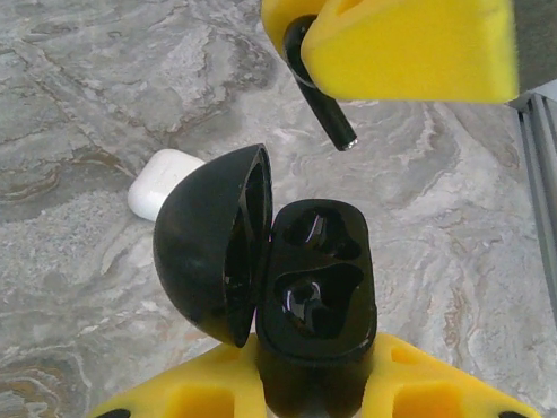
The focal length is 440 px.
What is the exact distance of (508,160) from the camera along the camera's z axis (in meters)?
0.467

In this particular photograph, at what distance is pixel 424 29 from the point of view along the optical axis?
7.1cm

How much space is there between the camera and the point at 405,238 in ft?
1.114

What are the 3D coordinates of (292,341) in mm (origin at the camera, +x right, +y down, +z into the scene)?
(2, 20, 68)

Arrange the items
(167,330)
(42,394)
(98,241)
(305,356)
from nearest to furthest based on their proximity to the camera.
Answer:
1. (305,356)
2. (42,394)
3. (167,330)
4. (98,241)

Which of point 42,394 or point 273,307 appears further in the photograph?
point 42,394

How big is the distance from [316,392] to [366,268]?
2.4 centimetres

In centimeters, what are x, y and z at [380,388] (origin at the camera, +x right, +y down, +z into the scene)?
(1.6, 2.7, 6.7)

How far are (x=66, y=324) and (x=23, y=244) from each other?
0.058 metres

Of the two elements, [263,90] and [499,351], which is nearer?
[499,351]

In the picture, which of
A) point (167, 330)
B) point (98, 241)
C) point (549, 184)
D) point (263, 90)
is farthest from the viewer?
point (549, 184)

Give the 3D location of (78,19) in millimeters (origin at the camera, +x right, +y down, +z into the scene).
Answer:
(-192, -182, 431)

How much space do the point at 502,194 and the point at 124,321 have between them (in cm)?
35.5

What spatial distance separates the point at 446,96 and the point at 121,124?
1.003 feet

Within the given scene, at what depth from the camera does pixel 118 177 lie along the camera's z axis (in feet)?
1.009

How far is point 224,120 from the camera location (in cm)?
38.2

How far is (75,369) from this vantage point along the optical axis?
0.218 meters

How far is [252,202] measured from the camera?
8.5 cm

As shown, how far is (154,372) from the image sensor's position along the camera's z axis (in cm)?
22.6

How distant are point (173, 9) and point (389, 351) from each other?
509mm

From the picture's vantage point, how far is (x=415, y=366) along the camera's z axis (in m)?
0.073

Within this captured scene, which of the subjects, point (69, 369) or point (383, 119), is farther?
point (383, 119)

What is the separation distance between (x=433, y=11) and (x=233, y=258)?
50 mm
